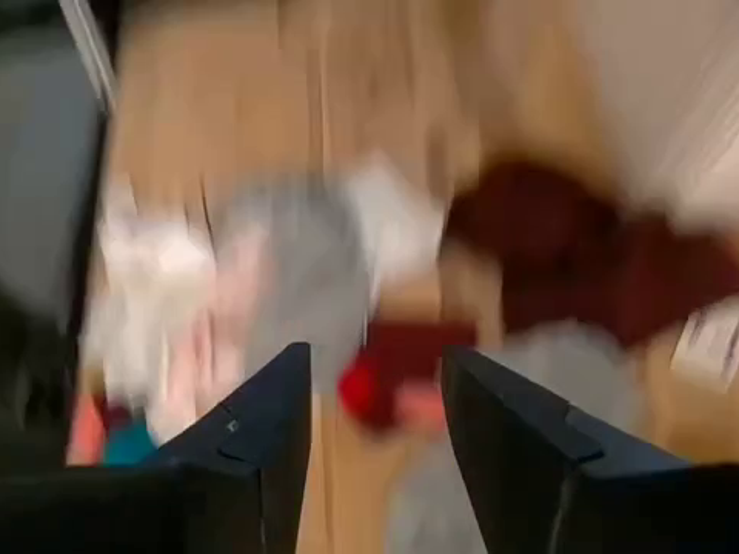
Input: Can you tell if the spot at (664, 410) is more than 0.2 metres away from the camera?
Output: Yes
Input: Can you tell if the spot at (22, 365) is more than 0.2 metres away from the camera?
Output: Yes
Input: Can you tell if the spot at (596, 371) is more than 0.7 metres away from the camera?
Output: No
Input: Can you tell if the spot at (485, 522) is more than 0.066 metres away from the camera?
Output: Yes
Input: Can you tell if the spot at (130, 293) is more than 0.6 metres away from the camera?
Output: No
Input: Can you tell if the spot at (397, 360) is more than 0.2 metres away from the camera?
Output: Yes
Input: What is the depth value of the spot at (342, 128) (m)?
Output: 0.444 metres
